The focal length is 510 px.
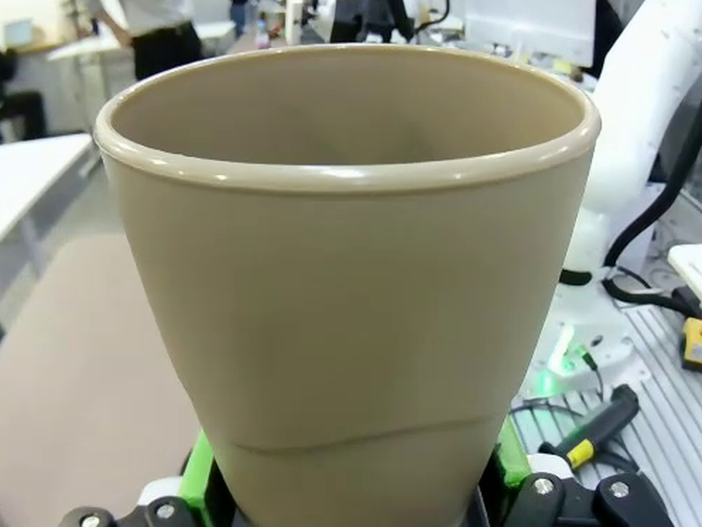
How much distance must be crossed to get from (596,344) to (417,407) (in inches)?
30.17

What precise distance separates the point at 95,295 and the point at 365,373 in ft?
2.289

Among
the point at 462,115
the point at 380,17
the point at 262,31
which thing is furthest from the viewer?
the point at 262,31

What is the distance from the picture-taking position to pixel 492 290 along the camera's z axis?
0.209 ft

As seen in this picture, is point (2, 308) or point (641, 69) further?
point (2, 308)

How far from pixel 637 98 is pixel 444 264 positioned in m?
0.584

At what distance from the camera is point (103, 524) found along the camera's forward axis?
0.084 metres

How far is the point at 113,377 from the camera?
0.540m

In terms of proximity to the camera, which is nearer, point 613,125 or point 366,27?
point 613,125

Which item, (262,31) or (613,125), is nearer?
(613,125)

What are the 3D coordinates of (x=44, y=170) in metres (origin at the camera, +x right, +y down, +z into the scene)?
(-0.737, -0.223, 1.077)

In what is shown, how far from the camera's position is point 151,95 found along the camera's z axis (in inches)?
3.50

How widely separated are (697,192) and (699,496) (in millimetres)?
3199

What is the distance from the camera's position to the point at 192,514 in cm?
9.4

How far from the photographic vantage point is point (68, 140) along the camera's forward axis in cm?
123.6

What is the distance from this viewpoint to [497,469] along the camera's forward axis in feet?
0.355

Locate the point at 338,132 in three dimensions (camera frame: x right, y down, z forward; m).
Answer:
(-0.003, -0.031, 0.119)

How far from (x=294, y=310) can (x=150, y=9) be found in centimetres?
233.0

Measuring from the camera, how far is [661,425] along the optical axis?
647 mm

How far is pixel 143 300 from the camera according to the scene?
0.661 meters

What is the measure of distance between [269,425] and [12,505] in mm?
487

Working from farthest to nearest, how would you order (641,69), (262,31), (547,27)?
(262,31) → (547,27) → (641,69)

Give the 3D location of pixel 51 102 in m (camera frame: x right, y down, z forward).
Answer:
(-2.347, -1.266, 3.444)
